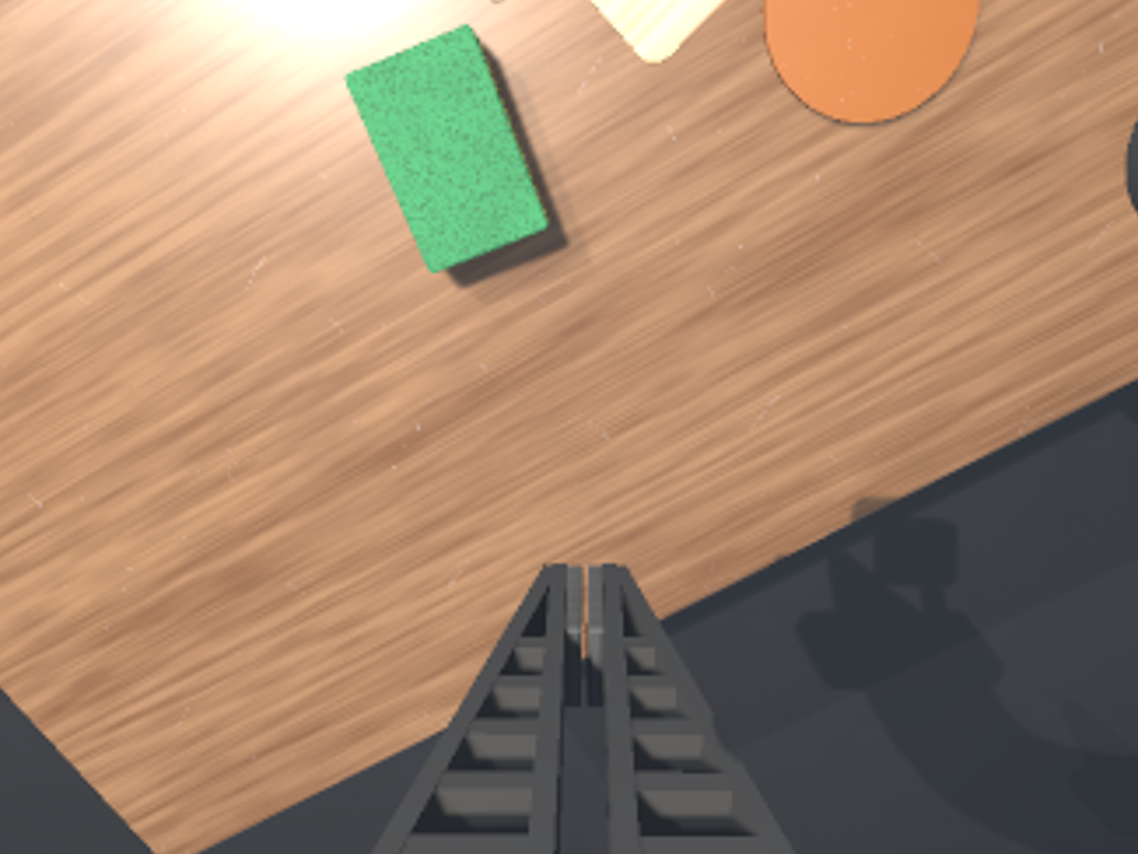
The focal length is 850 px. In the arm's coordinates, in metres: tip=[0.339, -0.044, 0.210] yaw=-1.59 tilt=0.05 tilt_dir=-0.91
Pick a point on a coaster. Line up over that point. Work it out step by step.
Coaster: at (870, 1)
Going straight down, the gripper lands at: (563, 293)
Gap right in the image ~ 0.139 m
Gap up in the image ~ 0.132 m
Image right, in the arm's axes = (cos(yaw), sin(yaw)) = (cos(-1.59), sin(-1.59)) = (-0.019, -1.000)
Image up, in the arm's axes = (-sin(yaw), cos(yaw)) = (1.000, -0.019)
Move = gap right * image right + gap up * image up = 0.139 * (-0.019, -1.000) + 0.132 * (1.000, -0.019) = (0.129, -0.142) m
Target = tip + move = (0.339, -0.044) + (0.129, -0.142) = (0.468, -0.186) m
Length of the move = sqrt(0.129**2 + (-0.142)**2) = 0.192 m
Lined up to begin with (within 0.02 m)? 0.192 >= 0.02, so no
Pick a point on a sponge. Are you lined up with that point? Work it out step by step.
Sponge: at (449, 148)
Going straight down, the gripper lands at: (563, 293)
Gap right in the image ~ -0.049 m
Gap up in the image ~ 0.068 m
Image right, in the arm's axes = (cos(yaw), sin(yaw)) = (cos(-1.59), sin(-1.59)) = (-0.019, -1.000)
Image up, in the arm's axes = (-sin(yaw), cos(yaw)) = (1.000, -0.019)
Move = gap right * image right + gap up * image up = -0.049 * (-0.019, -1.000) + 0.068 * (1.000, -0.019) = (0.069, 0.048) m
Target = tip + move = (0.339, -0.044) + (0.069, 0.048) = (0.408, 0.004) m
Length of the move = sqrt(0.069**2 + 0.048**2) = 0.084 m
Lined up (within 0.02 m)? 0.084 >= 0.02, so no
